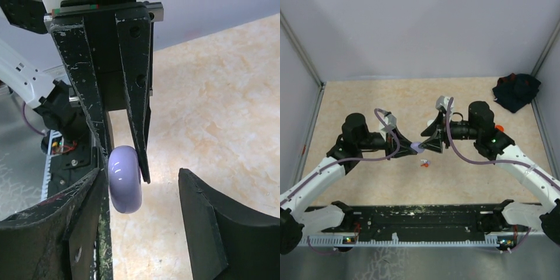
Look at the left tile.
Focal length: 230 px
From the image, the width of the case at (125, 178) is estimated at 0.022m.
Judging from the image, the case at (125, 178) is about 0.046m long.
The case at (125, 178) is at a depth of 0.147m.
